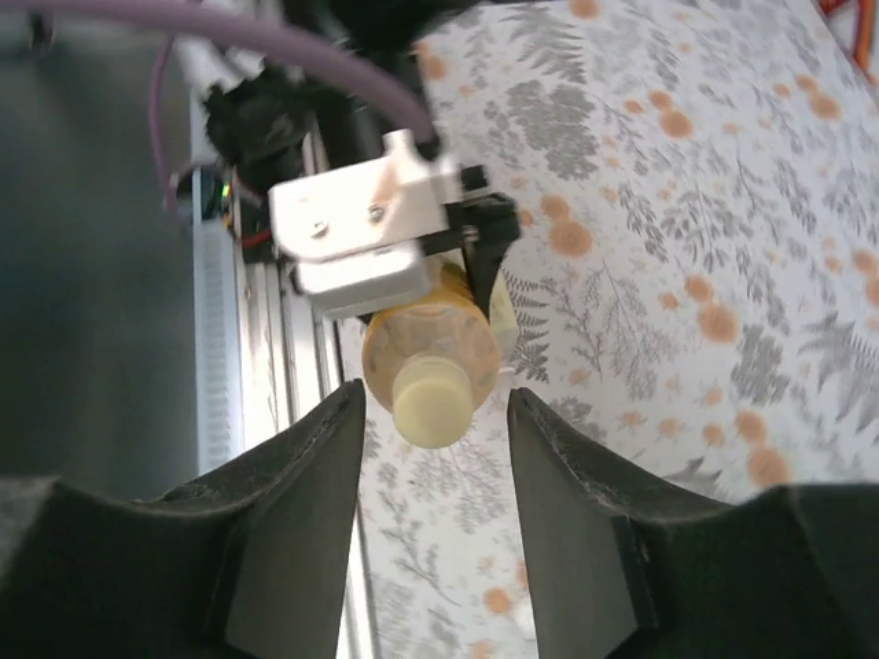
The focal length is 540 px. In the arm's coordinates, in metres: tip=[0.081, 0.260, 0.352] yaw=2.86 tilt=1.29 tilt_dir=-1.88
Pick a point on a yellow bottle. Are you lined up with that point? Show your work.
Yellow bottle: pixel (431, 356)
Spot straight below the gripper: (426, 439)
Offset right in the image: about 0.002 m
Offset up in the image: about 0.030 m
Image right, in the arm's axes = (cos(yaw), sin(yaw)) = (cos(2.86), sin(2.86)) = (-0.961, 0.278)
Image up, in the arm's axes = (-sin(yaw), cos(yaw)) = (-0.278, -0.961)
Move = offset right * image right + offset up * image up = 0.002 * (-0.961, 0.278) + 0.030 * (-0.278, -0.961) = (-0.010, -0.028) m
New position = tip + move = (0.081, 0.260) + (-0.010, -0.028) = (0.071, 0.232) m
Distance to move = sqrt((-0.010)^2 + (-0.028)^2) = 0.030 m
Lined up (within 0.02 m)? 0.030 >= 0.02, so no
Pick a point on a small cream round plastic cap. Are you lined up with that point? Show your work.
Small cream round plastic cap: pixel (431, 387)
Spot straight below the gripper: (426, 439)
Offset right in the image: about 0.002 m
Offset up in the image: about 0.016 m
Image right, in the arm's axes = (cos(yaw), sin(yaw)) = (cos(2.86), sin(2.86)) = (-0.961, 0.278)
Image up, in the arm's axes = (-sin(yaw), cos(yaw)) = (-0.278, -0.961)
Move = offset right * image right + offset up * image up = 0.002 * (-0.961, 0.278) + 0.016 * (-0.278, -0.961) = (-0.006, -0.015) m
New position = tip + move = (0.081, 0.260) + (-0.006, -0.015) = (0.075, 0.245) m
Distance to move = sqrt((-0.006)^2 + (-0.015)^2) = 0.016 m
Lined up (within 0.02 m)? 0.016 < 0.02, so yes
